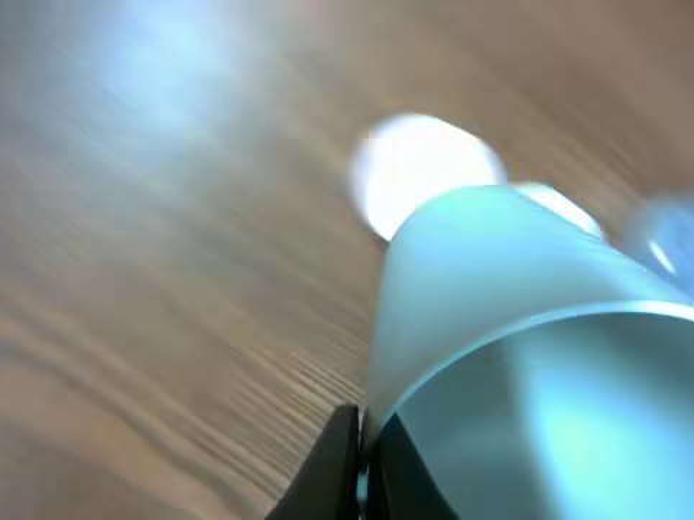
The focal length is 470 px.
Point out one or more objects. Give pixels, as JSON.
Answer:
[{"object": "cup", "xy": [541, 347]}]

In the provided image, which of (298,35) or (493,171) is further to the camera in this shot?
(493,171)

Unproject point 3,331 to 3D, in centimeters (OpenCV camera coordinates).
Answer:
(-22.9, 4.8, 32.2)

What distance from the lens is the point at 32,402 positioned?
0.330m

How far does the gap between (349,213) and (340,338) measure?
3.73 inches

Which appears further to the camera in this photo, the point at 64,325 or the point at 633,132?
the point at 633,132

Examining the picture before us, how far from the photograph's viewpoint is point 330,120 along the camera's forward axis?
1.103ft

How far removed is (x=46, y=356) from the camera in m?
0.328

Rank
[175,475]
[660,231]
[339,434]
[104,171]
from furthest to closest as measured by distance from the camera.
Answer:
[660,231] → [175,475] → [104,171] → [339,434]

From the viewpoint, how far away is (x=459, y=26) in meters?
0.341

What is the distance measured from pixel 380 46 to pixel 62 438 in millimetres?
356

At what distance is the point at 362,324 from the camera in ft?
1.172

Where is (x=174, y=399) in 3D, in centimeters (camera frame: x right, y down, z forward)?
(-12.4, 10.1, 34.4)

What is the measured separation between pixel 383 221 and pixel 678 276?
268 mm

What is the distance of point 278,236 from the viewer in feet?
1.117

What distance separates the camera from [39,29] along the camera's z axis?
0.304 metres

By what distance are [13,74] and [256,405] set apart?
0.272 metres

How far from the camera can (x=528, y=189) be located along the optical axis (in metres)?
0.364
